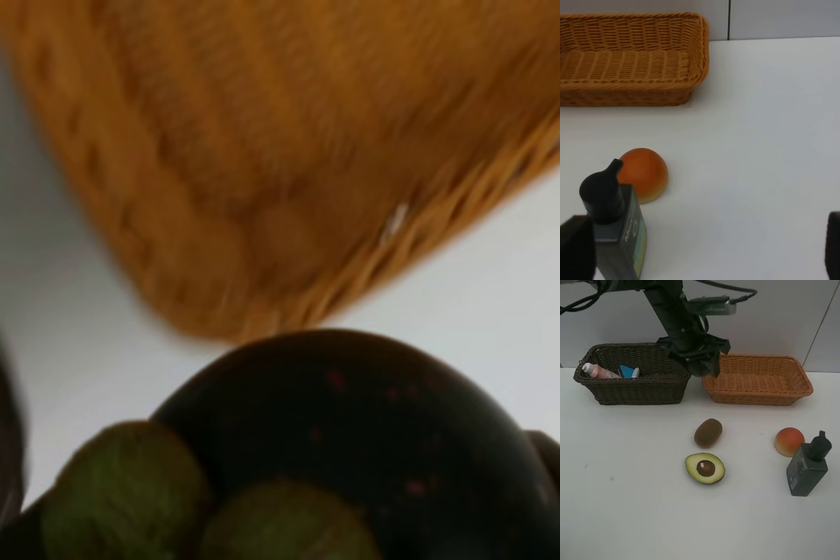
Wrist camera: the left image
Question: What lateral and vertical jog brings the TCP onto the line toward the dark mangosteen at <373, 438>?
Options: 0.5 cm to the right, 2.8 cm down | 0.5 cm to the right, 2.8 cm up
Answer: 0.5 cm to the right, 2.8 cm up

